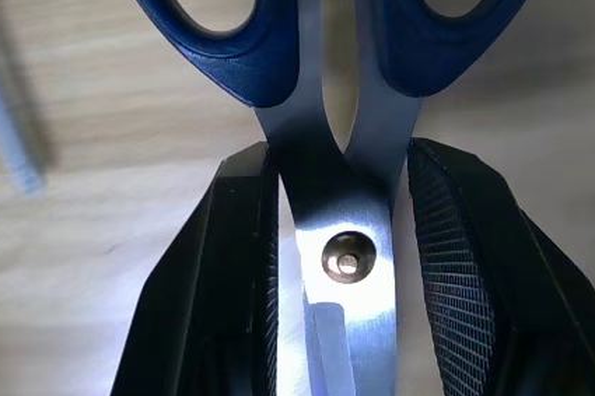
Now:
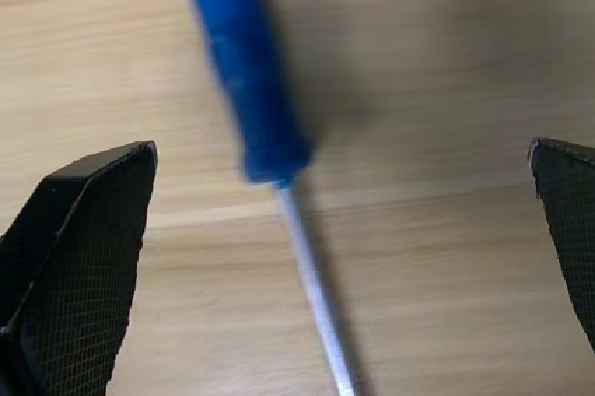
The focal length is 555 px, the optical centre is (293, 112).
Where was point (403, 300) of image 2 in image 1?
[73, 39]
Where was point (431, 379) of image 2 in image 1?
[105, 119]
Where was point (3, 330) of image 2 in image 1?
on the gripper
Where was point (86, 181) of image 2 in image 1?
on the gripper
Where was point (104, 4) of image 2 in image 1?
out of view
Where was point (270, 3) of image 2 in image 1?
out of view
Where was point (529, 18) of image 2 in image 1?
out of view
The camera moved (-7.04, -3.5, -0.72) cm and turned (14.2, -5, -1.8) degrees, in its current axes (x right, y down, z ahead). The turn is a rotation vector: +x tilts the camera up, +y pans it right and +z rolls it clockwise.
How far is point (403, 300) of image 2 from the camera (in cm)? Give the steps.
In image 1: (73, 39)
Lens distortion: small
With the camera's turn undone = (73, 39) rotated by (-14.2, 5, 1.8) degrees = (128, 172)
Parallax in x = 128 - 403 = -275 px
Pixels from centre = 128 - 293 = -165 px
Depth = (focal length × move right - pixels from centre × move ahead) / parallax = (555 × (-7.04) - (-165) × (-0.72)) / (-275) = (-3907.2 - 118.8) / (-275) = -4026 / (-275) = 14.6 cm
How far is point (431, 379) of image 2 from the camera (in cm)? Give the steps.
In image 1: (105, 119)
Lens distortion: small
With the camera's turn undone = (105, 119) rotated by (-14.2, 5, 1.8) degrees = (150, 253)
Parallax in x = 150 - 431 = -281 px
Pixels from centre = 150 - 293 = -143 px
Depth = (focal length × move right - pixels from centre × move ahead) / parallax = (555 × (-7.04) - (-143) × (-0.72)) / (-281) = (-3907.2 - 102.96) / (-281) = -4010.16 / (-281) = 14.3 cm
